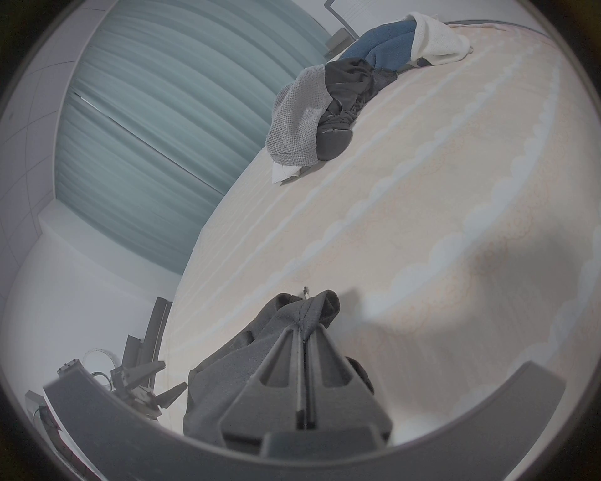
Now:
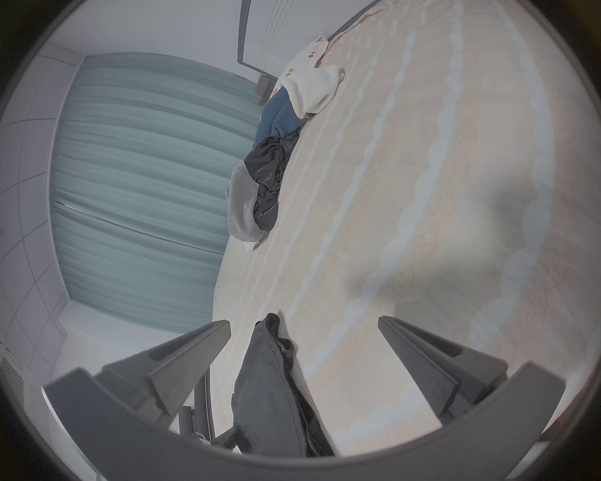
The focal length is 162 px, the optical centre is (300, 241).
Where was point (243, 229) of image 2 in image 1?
[294, 139]
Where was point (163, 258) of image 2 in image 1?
[161, 178]
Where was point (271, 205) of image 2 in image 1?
[344, 128]
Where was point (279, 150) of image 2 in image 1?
[368, 79]
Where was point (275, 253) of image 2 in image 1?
[342, 188]
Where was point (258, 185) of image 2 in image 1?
[331, 99]
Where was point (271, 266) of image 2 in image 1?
[326, 206]
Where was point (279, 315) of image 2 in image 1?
[335, 297]
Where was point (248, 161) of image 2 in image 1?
[329, 67]
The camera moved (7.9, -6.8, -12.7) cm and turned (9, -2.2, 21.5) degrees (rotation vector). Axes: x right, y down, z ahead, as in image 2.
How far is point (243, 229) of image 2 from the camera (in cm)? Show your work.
Match in image 1: (294, 139)
Lens distortion: too large to triangulate
Depth: about 34.4 cm
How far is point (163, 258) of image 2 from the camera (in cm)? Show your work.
Match in image 1: (161, 178)
Lens distortion: too large to triangulate
Depth: about 144.6 cm
